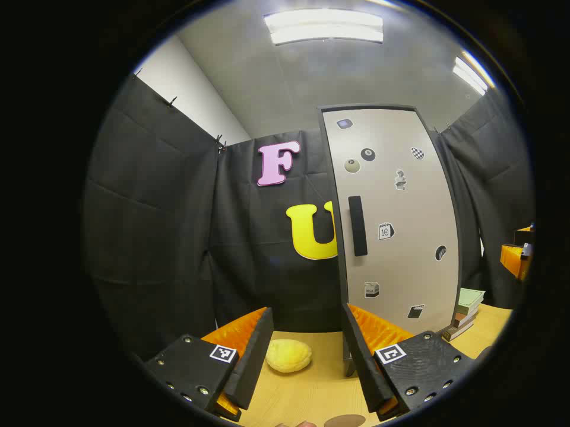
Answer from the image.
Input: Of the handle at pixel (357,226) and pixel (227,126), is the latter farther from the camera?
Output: Yes
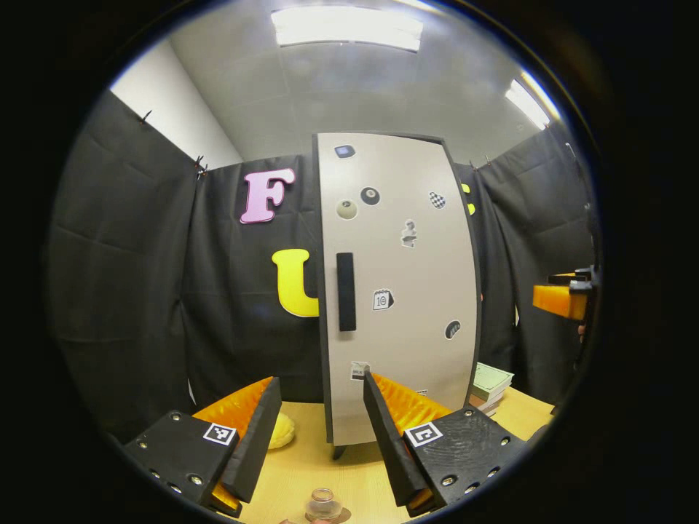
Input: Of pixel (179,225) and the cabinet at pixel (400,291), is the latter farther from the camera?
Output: No
